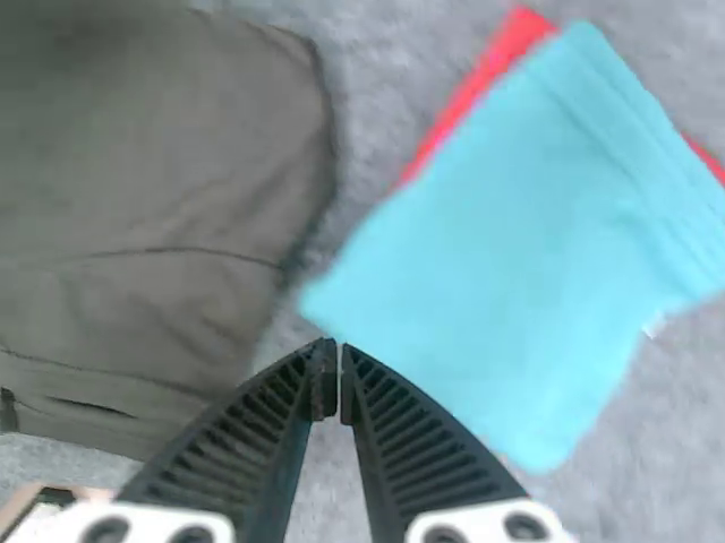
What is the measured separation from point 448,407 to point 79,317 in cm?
17.7

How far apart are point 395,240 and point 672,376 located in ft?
0.66

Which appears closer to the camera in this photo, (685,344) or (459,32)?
(459,32)

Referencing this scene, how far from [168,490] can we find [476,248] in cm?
16.5

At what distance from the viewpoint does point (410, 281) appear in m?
0.21

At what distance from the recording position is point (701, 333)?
0.30 meters

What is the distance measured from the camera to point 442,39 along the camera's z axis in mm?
238

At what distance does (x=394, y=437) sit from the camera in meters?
0.10

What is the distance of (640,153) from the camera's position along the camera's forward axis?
0.22 meters

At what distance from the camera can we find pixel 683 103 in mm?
263

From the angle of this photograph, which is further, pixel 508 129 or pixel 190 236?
pixel 190 236

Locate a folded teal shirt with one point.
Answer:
(534,248)

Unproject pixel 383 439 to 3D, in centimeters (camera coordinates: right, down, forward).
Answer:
(0.2, 3.3, 9.9)

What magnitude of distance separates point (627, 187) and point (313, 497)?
0.22 metres

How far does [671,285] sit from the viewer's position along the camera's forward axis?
0.767ft

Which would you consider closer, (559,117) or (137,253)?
(559,117)

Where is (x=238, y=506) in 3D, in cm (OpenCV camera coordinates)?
(-2.1, 3.6, 7.9)

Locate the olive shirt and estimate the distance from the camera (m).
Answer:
[135, 170], 0.232 m

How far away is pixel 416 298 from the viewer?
0.710ft

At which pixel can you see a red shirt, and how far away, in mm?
[499, 57], 229 mm
